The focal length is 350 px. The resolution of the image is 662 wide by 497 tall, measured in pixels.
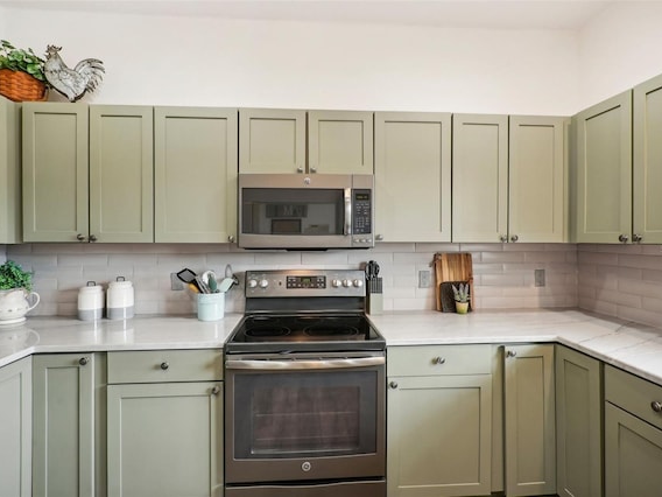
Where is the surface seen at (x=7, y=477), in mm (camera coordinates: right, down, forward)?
(-1374, 972, 1474)

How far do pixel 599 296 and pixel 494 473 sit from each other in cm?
136

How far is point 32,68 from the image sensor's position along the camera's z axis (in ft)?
6.45

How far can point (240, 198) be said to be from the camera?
197cm

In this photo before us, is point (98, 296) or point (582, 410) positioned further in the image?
point (98, 296)

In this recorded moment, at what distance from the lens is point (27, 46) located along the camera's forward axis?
2.19 m

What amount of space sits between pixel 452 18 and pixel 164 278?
2.55 meters

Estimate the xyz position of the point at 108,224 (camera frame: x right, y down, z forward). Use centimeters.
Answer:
(-127, -14, 199)

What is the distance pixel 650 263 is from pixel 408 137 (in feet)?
4.95

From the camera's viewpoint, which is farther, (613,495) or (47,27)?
(47,27)

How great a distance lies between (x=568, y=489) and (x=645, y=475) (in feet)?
1.73

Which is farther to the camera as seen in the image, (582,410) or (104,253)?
(104,253)

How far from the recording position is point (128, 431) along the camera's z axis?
5.41 feet

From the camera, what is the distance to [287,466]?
5.55 feet

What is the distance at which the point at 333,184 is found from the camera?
199 cm

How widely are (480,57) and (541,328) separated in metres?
1.82

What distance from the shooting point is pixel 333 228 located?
2.02 meters

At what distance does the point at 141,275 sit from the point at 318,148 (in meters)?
1.42

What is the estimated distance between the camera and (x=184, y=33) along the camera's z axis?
227 cm

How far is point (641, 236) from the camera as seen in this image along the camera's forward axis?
5.55 feet

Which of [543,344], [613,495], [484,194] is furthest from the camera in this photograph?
[484,194]

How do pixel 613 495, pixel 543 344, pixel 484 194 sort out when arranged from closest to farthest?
pixel 613 495
pixel 543 344
pixel 484 194

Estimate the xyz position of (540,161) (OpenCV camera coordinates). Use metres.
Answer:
(1.29, -0.53, 2.16)
